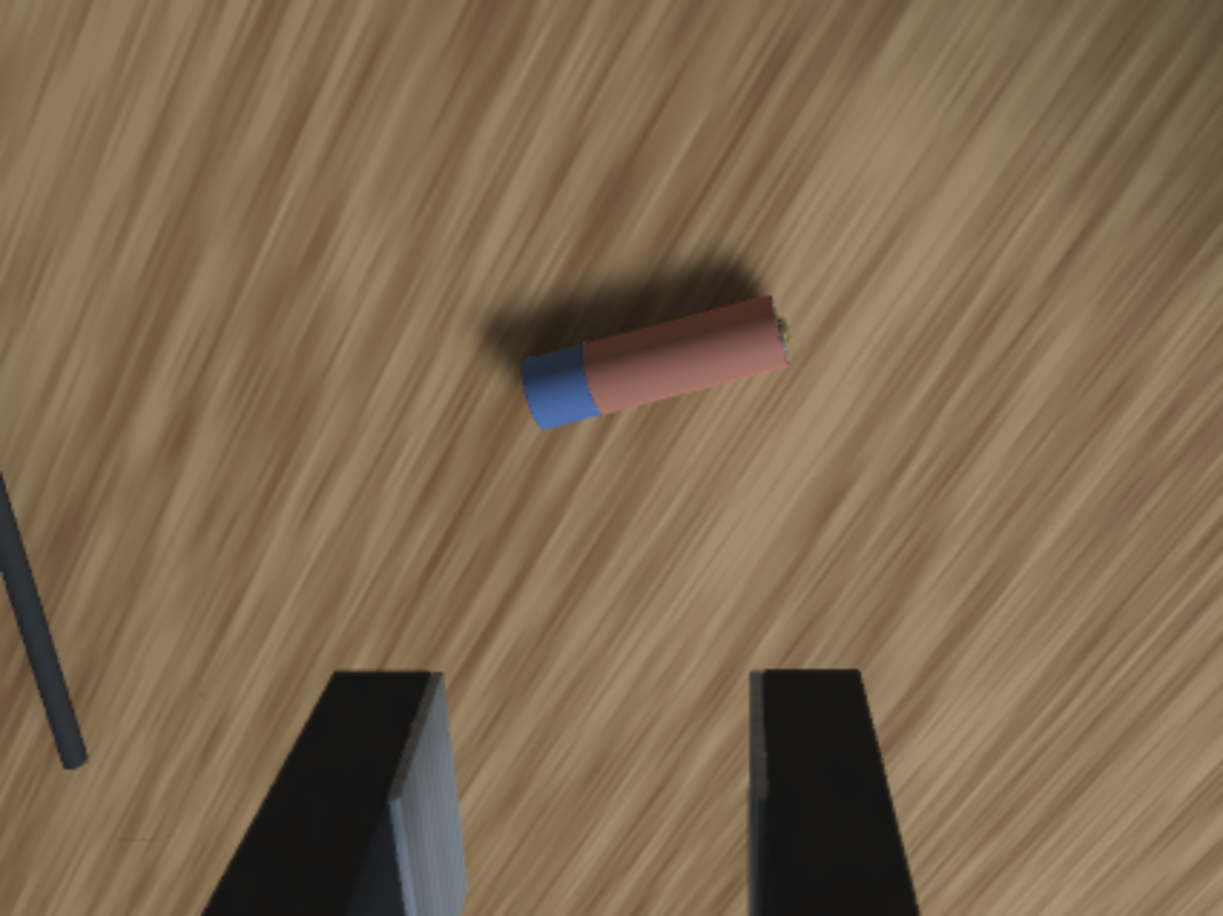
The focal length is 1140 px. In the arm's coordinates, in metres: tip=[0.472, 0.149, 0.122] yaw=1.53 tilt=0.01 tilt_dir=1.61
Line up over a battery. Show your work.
Battery: pixel (655, 363)
Spot straight below the gripper: (660, 274)
Offset right in the picture ≈ -0.001 m
Offset up in the picture ≈ -0.012 m
Picture right, in the arm's axes = (cos(yaw), sin(yaw)) = (cos(1.53), sin(1.53)) = (0.041, 0.999)
Picture up, in the arm's axes = (-sin(yaw), cos(yaw)) = (-0.999, 0.041)
Move = offset right × picture right + offset up × picture up = -0.001 × (0.041, 0.999) + (-0.012) × (-0.999, 0.041) = (0.012, -0.001) m
Goal = tip + move = (0.472, 0.149) + (0.012, -0.001) = (0.484, 0.148) m
Length of the move = √(0.012² + (-0.001)²) = 0.012 m
Already lined up (within 0.02 m)? 0.012 < 0.02, so yes
